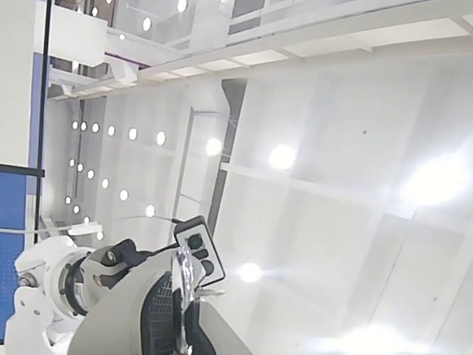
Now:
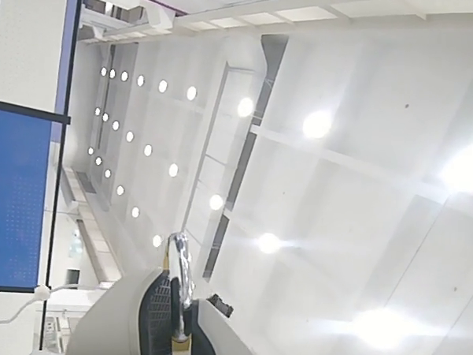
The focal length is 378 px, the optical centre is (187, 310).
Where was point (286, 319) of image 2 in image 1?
[275, 346]
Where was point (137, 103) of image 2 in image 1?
[109, 152]
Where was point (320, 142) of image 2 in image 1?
[288, 173]
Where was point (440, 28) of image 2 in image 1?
[386, 58]
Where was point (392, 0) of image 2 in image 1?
[338, 37]
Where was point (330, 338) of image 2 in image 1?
out of view
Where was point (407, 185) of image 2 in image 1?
[374, 205]
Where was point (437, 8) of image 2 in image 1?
[380, 40]
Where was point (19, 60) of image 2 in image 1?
out of view
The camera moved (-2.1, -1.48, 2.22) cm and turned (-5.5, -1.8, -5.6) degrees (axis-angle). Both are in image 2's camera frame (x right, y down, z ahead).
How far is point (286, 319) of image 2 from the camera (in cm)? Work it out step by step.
Match in image 1: (275, 346)
Lens distortion: small
Without the rotation = (275, 346) rotated by (5.5, 1.8, 5.6) degrees = (285, 319)
Shift in x = 285 - 286 = -1 px, too small to triangulate
Depth by eye ~ 917.3 cm
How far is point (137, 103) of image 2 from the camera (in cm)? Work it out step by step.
Match in image 1: (109, 152)
Lens distortion: small
Without the rotation = (109, 152) rotated by (5.5, 1.8, 5.6) degrees = (136, 102)
Shift in x = 136 - 137 = -1 px, too small to triangulate
Depth by eye ~ 1371.2 cm
